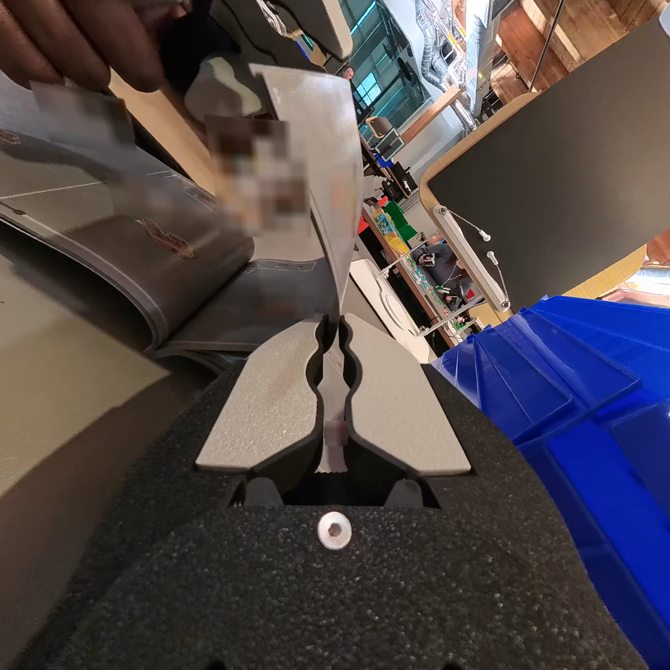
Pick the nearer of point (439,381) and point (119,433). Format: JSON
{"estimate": "point (439,381)"}
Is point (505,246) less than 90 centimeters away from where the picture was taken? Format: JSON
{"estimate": true}
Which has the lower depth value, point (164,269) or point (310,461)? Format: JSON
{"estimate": "point (310,461)"}
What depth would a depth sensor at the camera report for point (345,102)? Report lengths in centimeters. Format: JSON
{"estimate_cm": 10.8}
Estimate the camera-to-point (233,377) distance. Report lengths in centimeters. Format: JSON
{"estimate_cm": 8.8}
